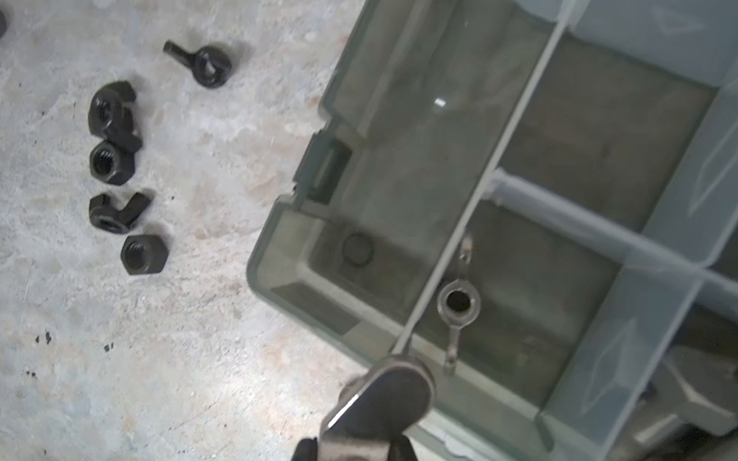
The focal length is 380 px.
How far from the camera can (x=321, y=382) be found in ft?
0.635

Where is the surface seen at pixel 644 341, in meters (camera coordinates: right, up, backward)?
(0.085, -0.032, -0.121)

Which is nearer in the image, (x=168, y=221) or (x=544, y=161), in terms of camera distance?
(x=544, y=161)

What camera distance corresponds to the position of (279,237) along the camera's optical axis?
6.13 inches

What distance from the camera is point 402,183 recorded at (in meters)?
0.187

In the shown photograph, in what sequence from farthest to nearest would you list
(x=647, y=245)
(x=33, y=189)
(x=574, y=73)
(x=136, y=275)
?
(x=33, y=189), (x=136, y=275), (x=574, y=73), (x=647, y=245)

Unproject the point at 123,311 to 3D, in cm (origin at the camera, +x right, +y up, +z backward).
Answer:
(-14.5, -4.5, -22.1)

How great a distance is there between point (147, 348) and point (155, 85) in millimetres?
142

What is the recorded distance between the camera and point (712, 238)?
11.1cm

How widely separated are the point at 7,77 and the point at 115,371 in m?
0.194

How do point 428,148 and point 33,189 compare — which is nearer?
point 428,148

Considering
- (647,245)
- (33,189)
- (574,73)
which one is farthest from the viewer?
(33,189)

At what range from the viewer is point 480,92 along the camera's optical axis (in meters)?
0.180

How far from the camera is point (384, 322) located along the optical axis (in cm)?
18.6

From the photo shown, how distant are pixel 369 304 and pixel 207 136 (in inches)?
4.90

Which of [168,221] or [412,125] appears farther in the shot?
[168,221]

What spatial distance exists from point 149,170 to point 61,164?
6.7cm

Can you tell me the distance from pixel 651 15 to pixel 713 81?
1.54 inches

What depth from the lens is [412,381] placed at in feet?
0.297

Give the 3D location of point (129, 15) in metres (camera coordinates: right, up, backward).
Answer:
(-0.142, 0.119, -0.225)

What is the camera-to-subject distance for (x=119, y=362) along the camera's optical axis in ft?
0.724

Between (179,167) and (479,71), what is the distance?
6.53 inches

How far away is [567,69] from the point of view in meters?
0.169
